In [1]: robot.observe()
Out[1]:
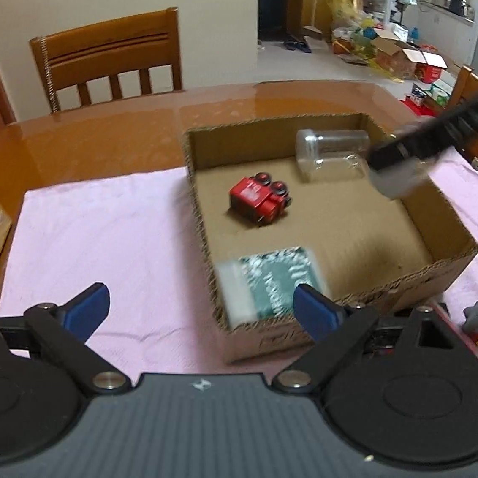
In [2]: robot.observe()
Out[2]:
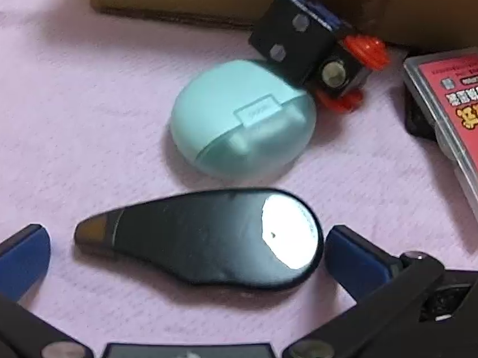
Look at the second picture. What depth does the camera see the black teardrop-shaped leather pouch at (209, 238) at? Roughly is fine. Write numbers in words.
six inches
